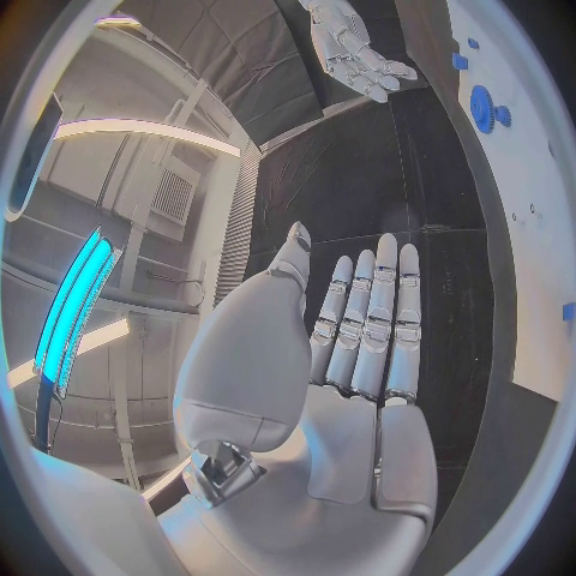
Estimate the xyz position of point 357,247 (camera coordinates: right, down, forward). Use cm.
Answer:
(30.5, -15.8, 69.5)

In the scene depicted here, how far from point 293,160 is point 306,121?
308 millimetres

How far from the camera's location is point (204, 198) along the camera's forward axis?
1.94 meters

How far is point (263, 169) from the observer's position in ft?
3.96

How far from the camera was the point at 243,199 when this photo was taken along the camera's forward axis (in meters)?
1.41

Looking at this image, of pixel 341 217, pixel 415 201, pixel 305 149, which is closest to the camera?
pixel 415 201

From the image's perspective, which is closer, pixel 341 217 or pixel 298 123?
pixel 341 217

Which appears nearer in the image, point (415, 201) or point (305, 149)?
point (415, 201)

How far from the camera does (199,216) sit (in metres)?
1.94

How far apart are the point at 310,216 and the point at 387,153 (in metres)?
0.50

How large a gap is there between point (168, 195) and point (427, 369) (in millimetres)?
2608

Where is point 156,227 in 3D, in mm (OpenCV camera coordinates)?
(-1658, -629, 1542)

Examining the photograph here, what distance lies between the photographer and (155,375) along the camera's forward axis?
1.63 metres

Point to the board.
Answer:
(534, 276)

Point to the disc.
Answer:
(484, 107)

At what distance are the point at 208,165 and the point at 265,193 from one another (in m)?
1.56

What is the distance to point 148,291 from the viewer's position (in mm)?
1656

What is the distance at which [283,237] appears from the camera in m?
0.98

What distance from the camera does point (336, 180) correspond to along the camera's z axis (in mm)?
782
